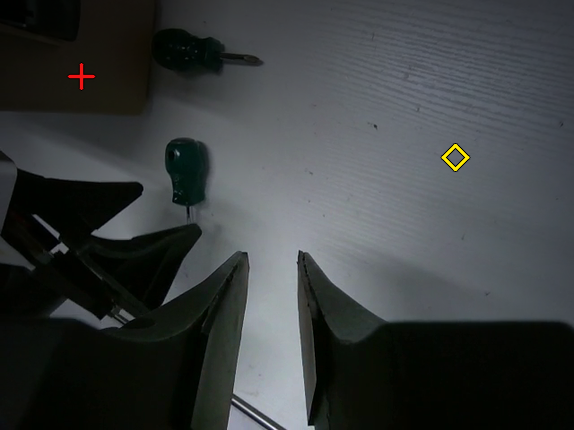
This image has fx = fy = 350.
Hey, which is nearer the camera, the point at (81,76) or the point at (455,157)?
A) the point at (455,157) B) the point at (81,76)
A)
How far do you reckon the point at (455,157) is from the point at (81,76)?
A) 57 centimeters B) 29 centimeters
B)
